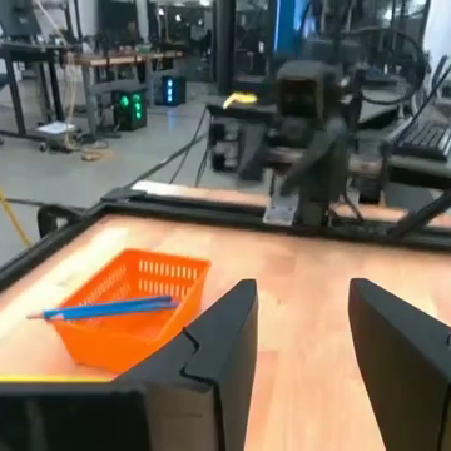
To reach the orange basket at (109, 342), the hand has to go left.
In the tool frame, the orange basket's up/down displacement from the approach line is 6.5 inches down.
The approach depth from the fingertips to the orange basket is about 8.2 inches.
